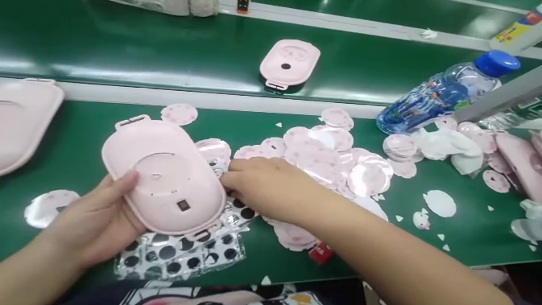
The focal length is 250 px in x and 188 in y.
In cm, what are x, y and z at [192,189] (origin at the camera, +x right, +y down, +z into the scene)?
(-8.6, 5.2, 29.1)

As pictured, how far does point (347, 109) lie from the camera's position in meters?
0.439

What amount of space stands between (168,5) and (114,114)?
31.9cm

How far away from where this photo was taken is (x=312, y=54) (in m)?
0.461

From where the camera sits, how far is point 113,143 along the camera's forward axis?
0.976ft

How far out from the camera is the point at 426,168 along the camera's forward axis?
427 mm

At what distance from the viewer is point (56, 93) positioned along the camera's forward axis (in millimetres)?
342

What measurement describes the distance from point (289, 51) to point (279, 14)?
190 millimetres

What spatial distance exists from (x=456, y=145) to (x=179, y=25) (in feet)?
2.026

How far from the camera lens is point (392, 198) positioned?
0.384 metres

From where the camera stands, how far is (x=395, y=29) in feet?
2.033

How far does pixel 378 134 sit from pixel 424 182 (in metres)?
0.124

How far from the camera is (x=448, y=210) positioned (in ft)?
1.304

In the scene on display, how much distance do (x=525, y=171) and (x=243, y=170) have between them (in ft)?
1.573

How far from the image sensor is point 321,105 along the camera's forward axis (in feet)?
1.418

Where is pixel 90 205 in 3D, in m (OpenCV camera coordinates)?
(-0.168, 0.064, 0.252)

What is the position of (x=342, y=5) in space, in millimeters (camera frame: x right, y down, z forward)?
(515, -1388, 1626)

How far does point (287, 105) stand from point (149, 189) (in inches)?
10.36
